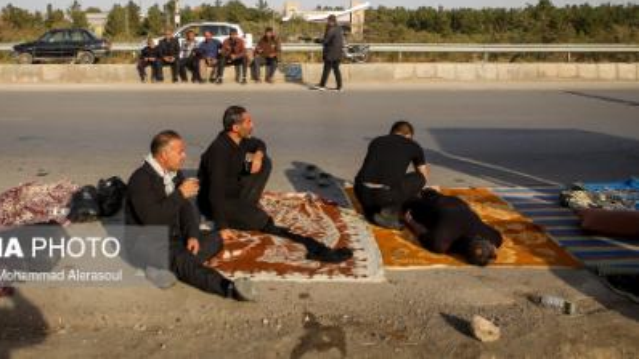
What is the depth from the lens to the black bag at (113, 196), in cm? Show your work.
Opposite edges: (111, 176), (111, 217)
Real span across the view ≈ 38.6 cm
Span in pixels = 217 − 176 = 41 px
Focal length ≈ 680 px
Depth = focal length × real span / span in pixels = 680 × 38.6 / 41 = 640.2 cm
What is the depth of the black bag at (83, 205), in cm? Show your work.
Opposite edges: (84, 185), (84, 222)
Real span across the view ≈ 33.9 cm
Span in pixels = 222 − 185 = 37 px
Depth = focal length × real span / span in pixels = 680 × 33.9 / 37 = 623.0 cm
